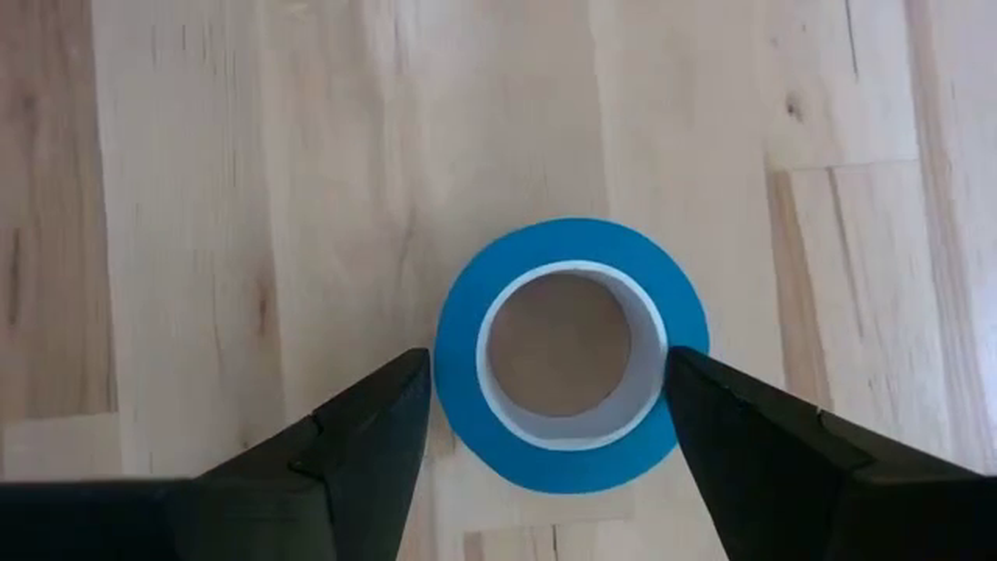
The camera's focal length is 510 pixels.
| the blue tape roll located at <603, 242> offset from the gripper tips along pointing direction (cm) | 0.9 |
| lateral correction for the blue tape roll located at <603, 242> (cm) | right 1.0 |
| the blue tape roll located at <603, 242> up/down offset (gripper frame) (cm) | up 2.5 |
